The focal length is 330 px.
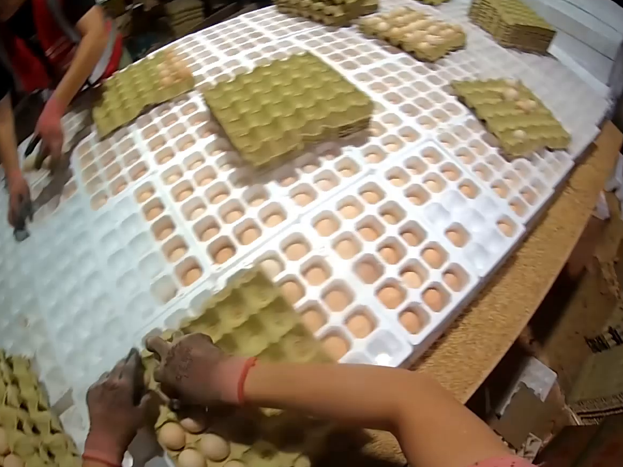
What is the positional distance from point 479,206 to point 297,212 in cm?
36.8

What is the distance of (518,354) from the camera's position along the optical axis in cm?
112.9

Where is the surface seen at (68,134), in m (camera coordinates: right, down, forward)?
(-0.714, -0.294, 0.733)

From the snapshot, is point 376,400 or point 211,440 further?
point 211,440

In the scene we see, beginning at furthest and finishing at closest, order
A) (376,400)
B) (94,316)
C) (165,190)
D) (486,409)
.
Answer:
(486,409), (165,190), (94,316), (376,400)

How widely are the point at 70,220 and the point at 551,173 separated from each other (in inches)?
45.39

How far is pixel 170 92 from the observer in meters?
0.757

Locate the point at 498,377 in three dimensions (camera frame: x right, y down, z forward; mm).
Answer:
(769, 598, 1116)

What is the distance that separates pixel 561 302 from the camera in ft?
4.382

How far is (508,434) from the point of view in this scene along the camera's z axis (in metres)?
0.964

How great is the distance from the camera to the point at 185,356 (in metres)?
0.342

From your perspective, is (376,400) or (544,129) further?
(544,129)

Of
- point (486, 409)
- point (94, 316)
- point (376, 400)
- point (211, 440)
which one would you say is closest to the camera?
point (376, 400)

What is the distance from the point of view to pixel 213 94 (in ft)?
2.195

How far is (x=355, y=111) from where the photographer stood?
64.2 cm

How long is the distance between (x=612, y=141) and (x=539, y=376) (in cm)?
106.6

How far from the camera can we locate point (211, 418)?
15.32 inches

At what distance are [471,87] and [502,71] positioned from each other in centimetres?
30.9

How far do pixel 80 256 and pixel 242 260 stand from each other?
360 millimetres

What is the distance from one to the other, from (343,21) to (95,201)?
0.923 m

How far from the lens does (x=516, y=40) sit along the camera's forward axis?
0.950 m

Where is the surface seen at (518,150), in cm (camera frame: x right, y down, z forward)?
(50.1, -21.4, 67.5)
